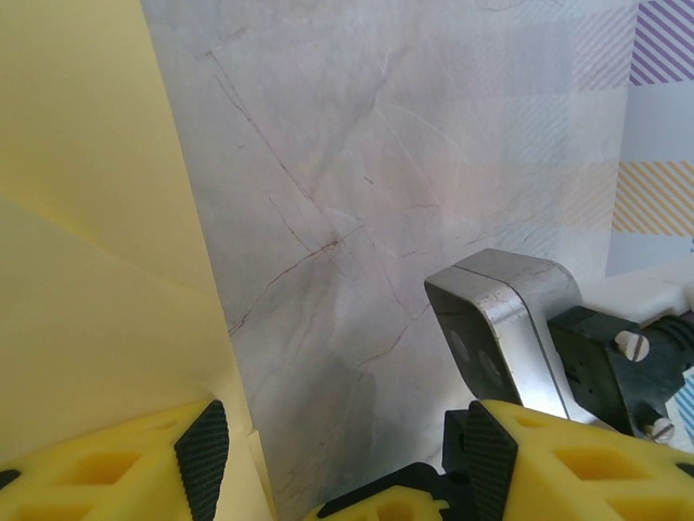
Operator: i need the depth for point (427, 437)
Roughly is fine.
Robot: The depth of point (427, 437) is 19 cm.
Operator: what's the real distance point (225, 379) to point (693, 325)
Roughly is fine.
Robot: Point (225, 379) and point (693, 325) sit about 10 cm from each other.
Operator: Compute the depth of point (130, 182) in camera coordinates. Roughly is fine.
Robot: The camera is separated from point (130, 182) by 8 cm.
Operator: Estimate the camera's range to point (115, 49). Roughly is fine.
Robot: From where the picture was taken, point (115, 49) is about 7 cm away.
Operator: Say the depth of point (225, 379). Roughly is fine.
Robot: Measured from the camera, point (225, 379) is 10 cm away.
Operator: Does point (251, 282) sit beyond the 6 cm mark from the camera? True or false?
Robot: True.
